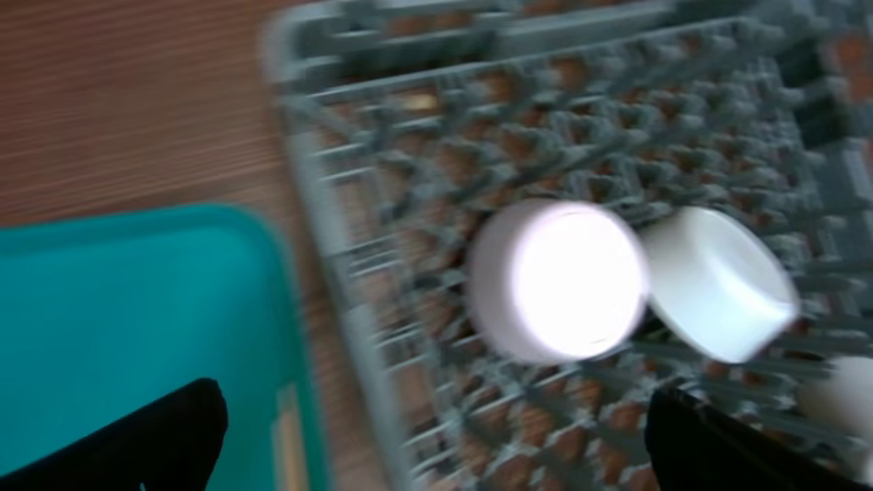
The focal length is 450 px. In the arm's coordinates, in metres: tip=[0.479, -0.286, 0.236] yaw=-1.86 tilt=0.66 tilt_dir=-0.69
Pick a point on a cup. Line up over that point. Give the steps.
Cup: at (726, 300)
Where the gripper would land: (357, 348)
Error right in the image ≈ 0.234 m
Error up in the image ≈ 0.028 m
Image right, in the arm's axes = (cos(yaw), sin(yaw)) = (cos(-1.86), sin(-1.86)) = (-0.285, -0.958)
Image up, in the arm's axes = (-sin(yaw), cos(yaw)) = (0.958, -0.285)
Move = error right * image right + error up * image up = 0.234 * (-0.285, -0.958) + 0.028 * (0.958, -0.285) = (-0.040, -0.232) m
Target = tip + move = (0.479, -0.286) + (-0.040, -0.232) = (0.439, -0.518) m
Length of the move = sqrt((-0.040)^2 + (-0.232)^2) = 0.235 m
Lined up before moving (within 0.02 m)? 0.235 >= 0.02, so no
